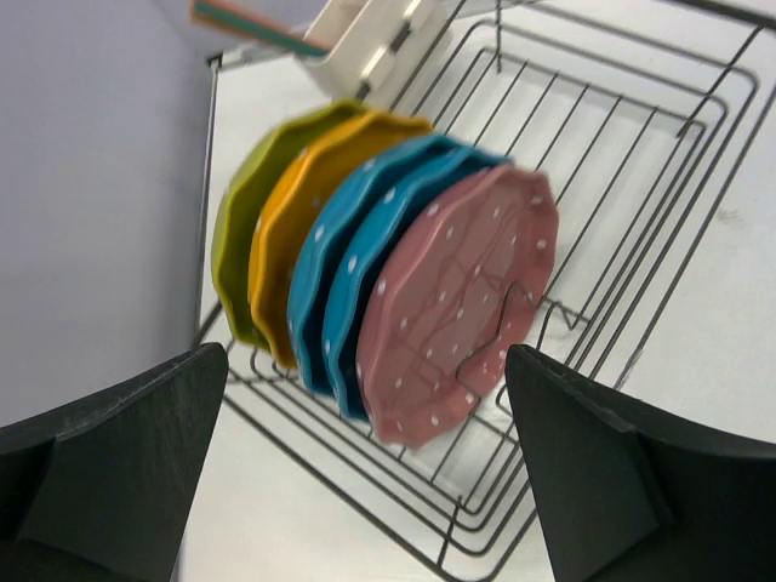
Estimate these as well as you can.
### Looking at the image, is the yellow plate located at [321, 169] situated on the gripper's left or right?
left

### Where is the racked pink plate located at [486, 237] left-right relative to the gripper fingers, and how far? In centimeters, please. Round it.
6 to the right

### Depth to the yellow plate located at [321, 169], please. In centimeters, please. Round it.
27

